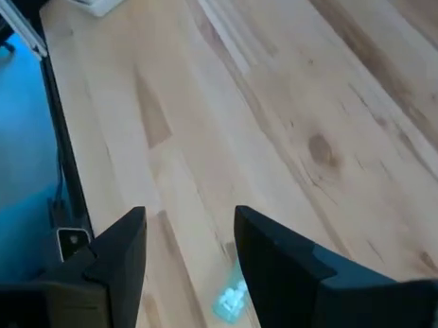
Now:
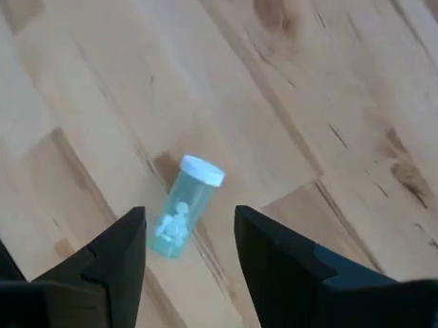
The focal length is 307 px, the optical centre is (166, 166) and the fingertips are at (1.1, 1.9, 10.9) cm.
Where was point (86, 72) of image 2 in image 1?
[189, 177]
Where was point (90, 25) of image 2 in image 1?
[197, 149]
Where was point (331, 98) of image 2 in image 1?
[368, 218]
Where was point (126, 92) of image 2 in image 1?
[213, 193]
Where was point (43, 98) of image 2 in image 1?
[158, 190]
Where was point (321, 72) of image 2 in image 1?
[359, 198]
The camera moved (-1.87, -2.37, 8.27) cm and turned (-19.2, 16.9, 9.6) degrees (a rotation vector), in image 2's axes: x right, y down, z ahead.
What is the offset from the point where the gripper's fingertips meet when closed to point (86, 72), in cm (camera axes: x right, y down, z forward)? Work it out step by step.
Same point in image 1: (189, 177)
Lens distortion: small
With the camera's turn undone = (189, 177) rotated by (19.2, -16.9, -9.6) degrees = (88, 74)
Shift in x = 88 - 86 = 2 px, too small to triangulate
Depth by eye ≈ 20.3 cm
Right of the camera = (x - centre x) × depth / focal length = (86 - 166) × 20.3 / 307 = -5.3 cm
Down from the camera = (y - centre y) × depth / focal length = (72 - 166) × 20.3 / 307 = -6.2 cm
Offset = (right, down, depth) - fingertips = (-5.3, -6.2, 20.3) - (1.1, 1.9, 10.9) = (-6.4, -8.1, 9.4) cm
If I closed now, would that point be between the fingertips? no
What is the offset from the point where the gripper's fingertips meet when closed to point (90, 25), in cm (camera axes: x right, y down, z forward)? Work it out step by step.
Same point in image 1: (197, 149)
Lens distortion: small, but the point shifts too little to triangulate reliably
Depth by eye ≈ 19.9 cm
Right of the camera = (x - centre x) × depth / focal length = (90 - 166) × 19.9 / 307 = -4.9 cm
Down from the camera = (y - centre y) × depth / focal length = (25 - 166) × 19.9 / 307 = -9.1 cm
Offset = (right, down, depth) - fingertips = (-4.9, -9.1, 19.9) - (1.1, 1.9, 10.9) = (-6.0, -11.0, 9.0) cm
If I closed now, would that point be between the fingertips? no
